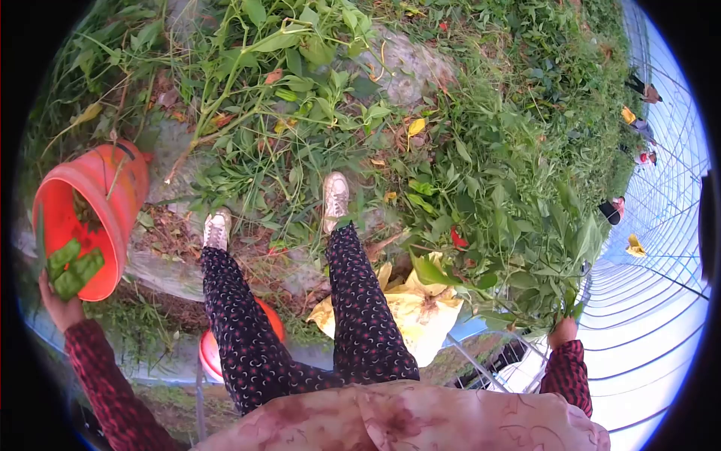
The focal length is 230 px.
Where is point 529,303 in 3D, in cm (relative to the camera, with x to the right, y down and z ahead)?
(41.6, 19.0, 44.8)

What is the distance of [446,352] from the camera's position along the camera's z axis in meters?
4.09

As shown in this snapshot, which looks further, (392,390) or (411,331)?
(411,331)

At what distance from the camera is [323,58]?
0.41m

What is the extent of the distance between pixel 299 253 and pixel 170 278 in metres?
0.54

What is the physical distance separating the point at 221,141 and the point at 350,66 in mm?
413

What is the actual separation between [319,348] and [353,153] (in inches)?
40.77

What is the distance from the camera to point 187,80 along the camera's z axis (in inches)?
14.80

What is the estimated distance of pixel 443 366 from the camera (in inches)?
164.88

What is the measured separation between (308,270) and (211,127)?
0.65 metres

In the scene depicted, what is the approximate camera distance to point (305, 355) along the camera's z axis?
1120mm

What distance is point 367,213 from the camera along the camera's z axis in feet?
2.90

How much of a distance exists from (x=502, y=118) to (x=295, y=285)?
1035mm

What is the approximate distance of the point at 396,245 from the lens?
3.352ft

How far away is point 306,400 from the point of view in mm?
180

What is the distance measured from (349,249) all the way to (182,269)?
0.65m

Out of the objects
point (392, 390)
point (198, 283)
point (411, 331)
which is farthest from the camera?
point (411, 331)

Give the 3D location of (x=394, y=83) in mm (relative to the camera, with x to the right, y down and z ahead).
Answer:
(98, -459, 634)

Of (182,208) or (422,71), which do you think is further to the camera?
(422,71)

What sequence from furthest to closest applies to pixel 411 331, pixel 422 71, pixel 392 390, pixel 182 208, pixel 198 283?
pixel 411 331
pixel 198 283
pixel 422 71
pixel 182 208
pixel 392 390

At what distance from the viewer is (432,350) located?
1221 millimetres

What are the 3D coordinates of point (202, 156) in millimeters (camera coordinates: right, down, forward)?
(-458, -201, 520)

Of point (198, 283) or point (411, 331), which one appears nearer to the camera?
point (198, 283)
